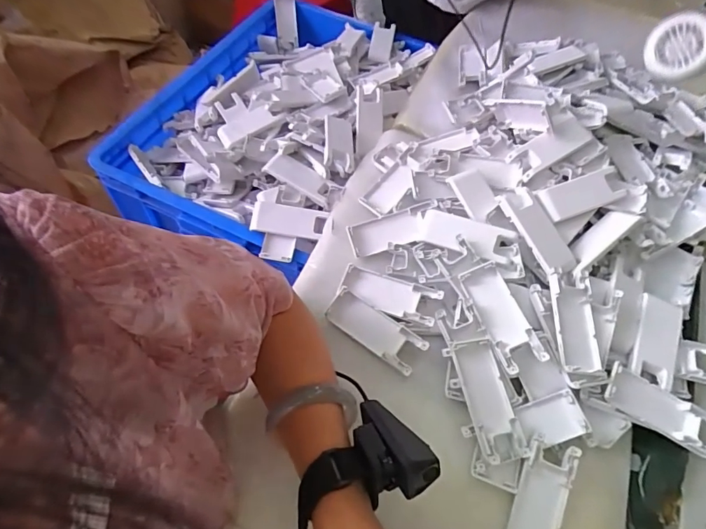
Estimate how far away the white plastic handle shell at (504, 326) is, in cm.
42.7
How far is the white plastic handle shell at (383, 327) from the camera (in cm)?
44.9
